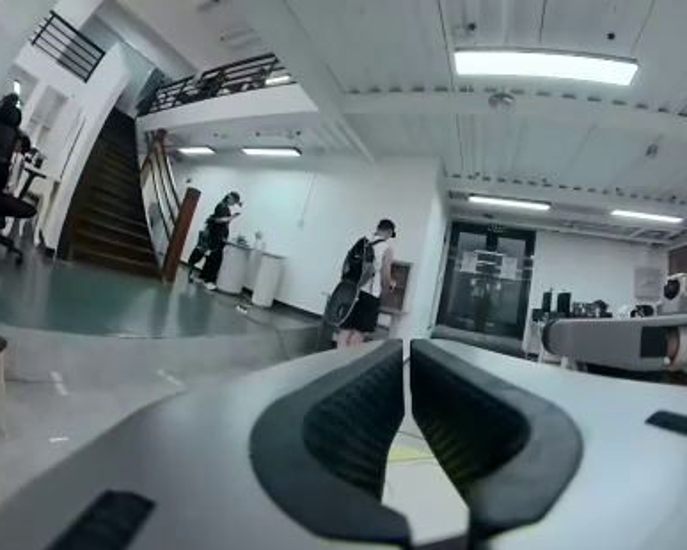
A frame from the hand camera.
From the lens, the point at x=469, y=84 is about 1.81 m away.
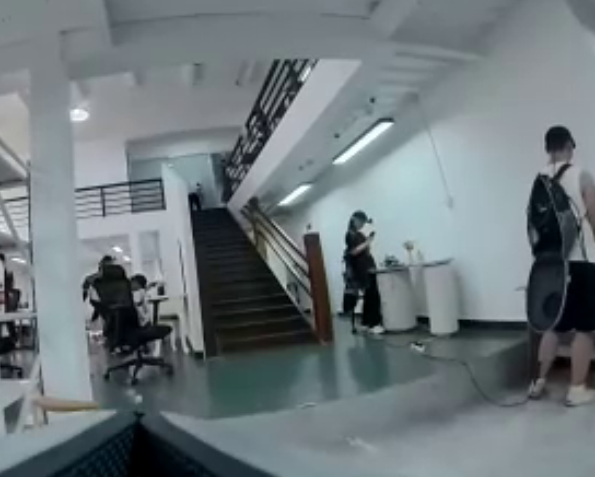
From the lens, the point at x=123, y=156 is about 5.66 m away.
